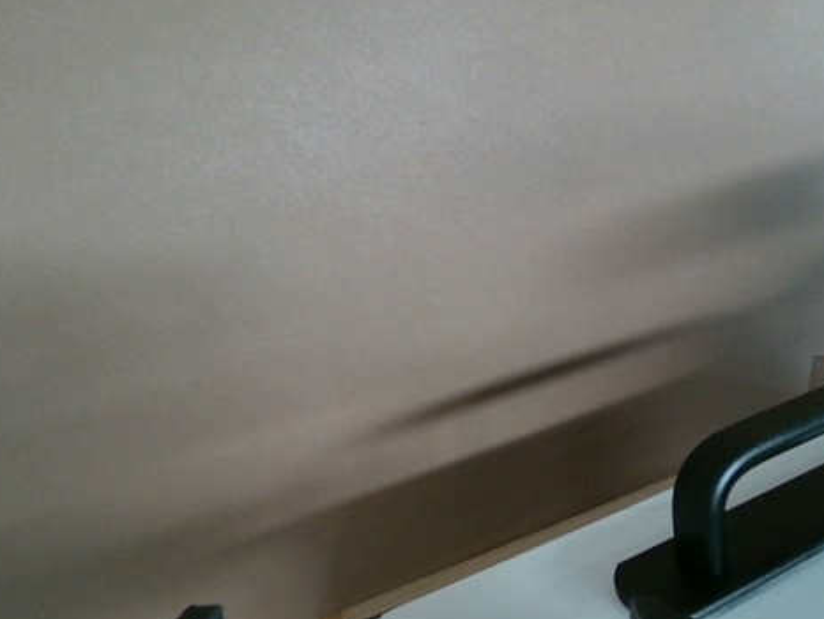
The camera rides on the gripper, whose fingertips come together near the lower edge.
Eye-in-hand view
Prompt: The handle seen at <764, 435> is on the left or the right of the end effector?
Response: Right

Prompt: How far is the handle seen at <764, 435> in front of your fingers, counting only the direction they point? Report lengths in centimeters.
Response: 5.8 cm

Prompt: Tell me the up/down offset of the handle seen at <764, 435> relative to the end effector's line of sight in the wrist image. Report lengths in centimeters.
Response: 3.2 cm up

